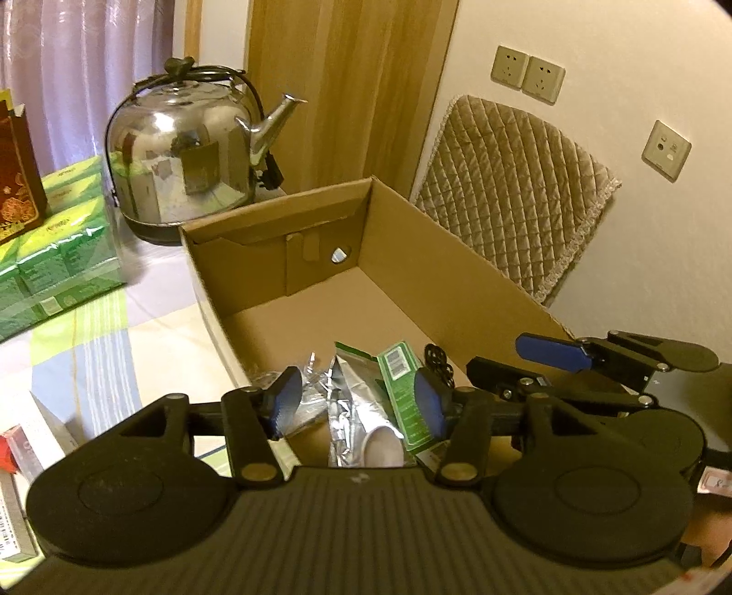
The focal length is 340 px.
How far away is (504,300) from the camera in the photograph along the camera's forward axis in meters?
0.27

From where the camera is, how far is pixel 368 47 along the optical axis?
0.56 metres

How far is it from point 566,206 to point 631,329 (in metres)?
0.31

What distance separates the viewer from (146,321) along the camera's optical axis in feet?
1.07

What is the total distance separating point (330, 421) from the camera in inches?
10.19

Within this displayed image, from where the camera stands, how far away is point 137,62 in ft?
2.65

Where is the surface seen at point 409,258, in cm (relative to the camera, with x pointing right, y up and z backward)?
(5.2, 3.5, -35.8)

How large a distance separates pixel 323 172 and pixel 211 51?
1.290 feet

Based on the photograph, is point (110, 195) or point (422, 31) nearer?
point (110, 195)

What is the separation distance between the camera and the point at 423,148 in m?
0.86

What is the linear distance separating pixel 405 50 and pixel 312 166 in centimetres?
34.0

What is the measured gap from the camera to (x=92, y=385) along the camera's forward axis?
258mm

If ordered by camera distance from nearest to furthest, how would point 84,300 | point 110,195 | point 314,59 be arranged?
point 84,300
point 110,195
point 314,59

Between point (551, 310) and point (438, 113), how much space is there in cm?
56.6

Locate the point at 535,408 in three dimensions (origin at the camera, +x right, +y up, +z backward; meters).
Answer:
(0.048, -0.032, -0.081)

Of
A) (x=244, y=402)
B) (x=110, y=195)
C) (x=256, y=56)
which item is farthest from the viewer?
(x=256, y=56)

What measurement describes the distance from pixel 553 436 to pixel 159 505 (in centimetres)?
8.3

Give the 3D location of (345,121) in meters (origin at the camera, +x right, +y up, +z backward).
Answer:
(-0.032, 0.359, -0.657)

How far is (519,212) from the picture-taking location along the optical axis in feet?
2.09

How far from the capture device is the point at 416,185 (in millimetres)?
913

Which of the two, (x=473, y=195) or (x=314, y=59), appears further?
(x=473, y=195)

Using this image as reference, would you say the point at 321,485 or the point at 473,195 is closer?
the point at 321,485
